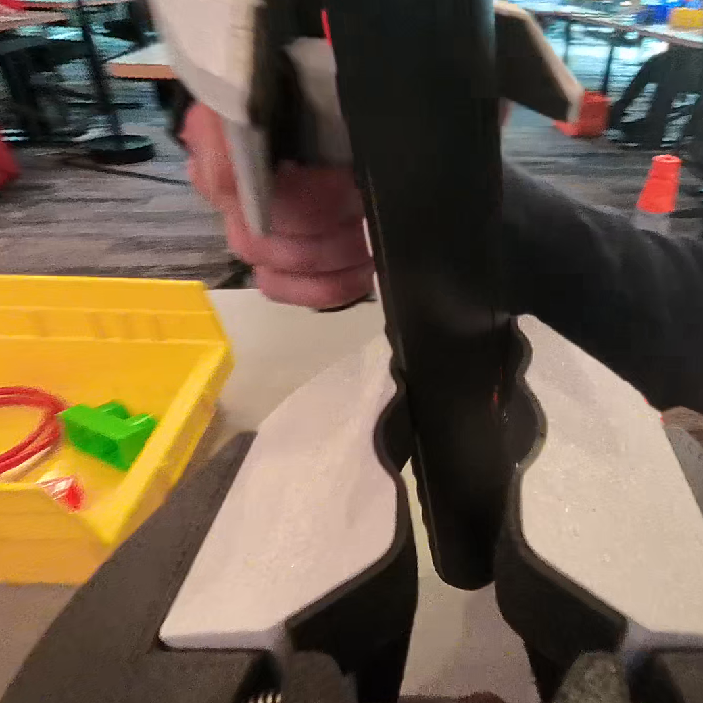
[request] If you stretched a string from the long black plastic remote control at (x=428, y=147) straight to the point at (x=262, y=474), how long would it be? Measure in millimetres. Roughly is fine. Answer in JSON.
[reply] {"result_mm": 55}
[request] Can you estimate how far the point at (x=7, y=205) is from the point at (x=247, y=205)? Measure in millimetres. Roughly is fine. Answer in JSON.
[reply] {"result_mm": 3376}
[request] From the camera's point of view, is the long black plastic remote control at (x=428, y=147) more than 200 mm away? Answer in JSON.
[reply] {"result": false}
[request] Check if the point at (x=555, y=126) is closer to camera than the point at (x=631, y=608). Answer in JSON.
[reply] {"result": false}
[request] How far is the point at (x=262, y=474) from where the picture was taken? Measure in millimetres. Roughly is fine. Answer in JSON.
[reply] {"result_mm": 87}
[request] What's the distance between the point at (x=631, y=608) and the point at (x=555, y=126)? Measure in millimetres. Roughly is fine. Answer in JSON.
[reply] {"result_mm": 4884}
